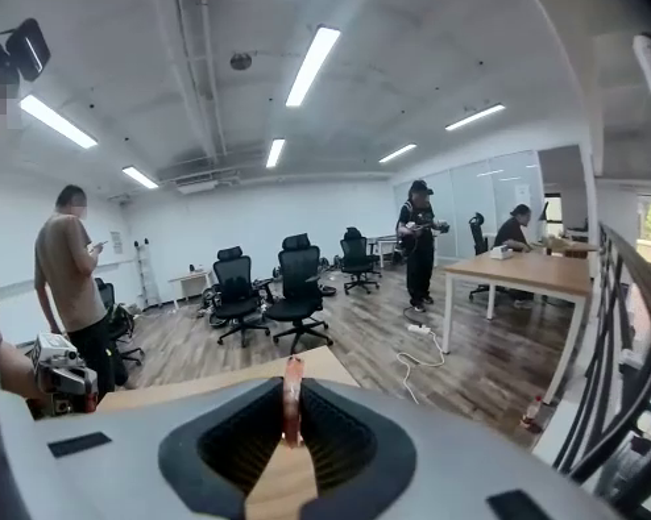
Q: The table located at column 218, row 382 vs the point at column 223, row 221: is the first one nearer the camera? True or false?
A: True
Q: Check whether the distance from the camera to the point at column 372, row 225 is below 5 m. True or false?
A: False
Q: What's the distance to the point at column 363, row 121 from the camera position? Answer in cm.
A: Roughly 446.7 cm.
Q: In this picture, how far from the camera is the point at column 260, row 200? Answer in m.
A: About 5.218 m.
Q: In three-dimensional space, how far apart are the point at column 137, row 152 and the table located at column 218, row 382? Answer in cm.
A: Roughly 464.7 cm in a straight line.
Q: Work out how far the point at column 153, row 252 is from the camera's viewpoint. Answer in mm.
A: I'd estimate 4208 mm.
